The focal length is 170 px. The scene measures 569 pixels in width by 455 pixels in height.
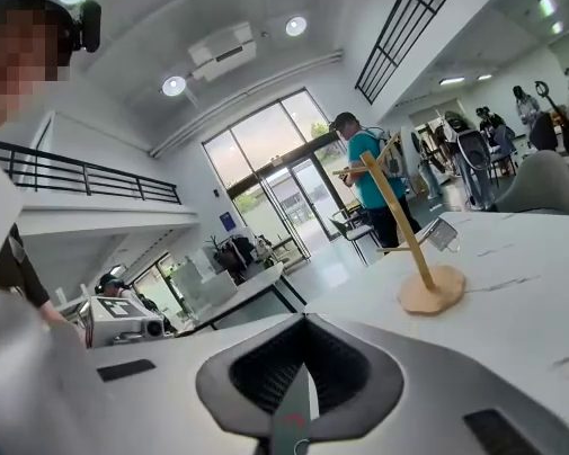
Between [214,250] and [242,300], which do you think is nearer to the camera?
[242,300]

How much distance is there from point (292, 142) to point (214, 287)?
4.062 m

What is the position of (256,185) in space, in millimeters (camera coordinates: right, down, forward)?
(-748, -1106, 4423)

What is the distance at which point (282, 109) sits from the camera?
428.0cm

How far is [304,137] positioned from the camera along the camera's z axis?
14.020ft

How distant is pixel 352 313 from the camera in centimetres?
40.5

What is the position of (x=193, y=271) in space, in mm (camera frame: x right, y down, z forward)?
(-2069, 977, 3597)

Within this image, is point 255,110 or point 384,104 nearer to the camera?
point 384,104

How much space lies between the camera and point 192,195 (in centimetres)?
432.1

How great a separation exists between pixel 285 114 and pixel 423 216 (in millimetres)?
4267

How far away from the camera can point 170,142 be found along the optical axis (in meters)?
3.888

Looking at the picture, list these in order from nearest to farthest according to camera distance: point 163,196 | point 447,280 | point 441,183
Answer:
point 447,280 < point 441,183 < point 163,196

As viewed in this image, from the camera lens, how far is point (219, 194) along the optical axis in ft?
14.069

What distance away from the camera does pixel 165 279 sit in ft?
13.559

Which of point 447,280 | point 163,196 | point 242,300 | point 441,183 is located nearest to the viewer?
point 447,280

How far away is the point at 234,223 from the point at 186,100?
11.503ft

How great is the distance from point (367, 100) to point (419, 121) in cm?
160.1

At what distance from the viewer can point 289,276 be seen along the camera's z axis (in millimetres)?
3855

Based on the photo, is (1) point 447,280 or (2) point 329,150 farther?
(2) point 329,150

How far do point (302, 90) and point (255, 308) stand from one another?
5.720 metres

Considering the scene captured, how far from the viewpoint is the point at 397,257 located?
19.89 inches

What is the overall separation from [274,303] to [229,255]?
1636mm

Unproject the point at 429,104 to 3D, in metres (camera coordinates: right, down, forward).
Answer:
(4.007, -3.650, 3.194)
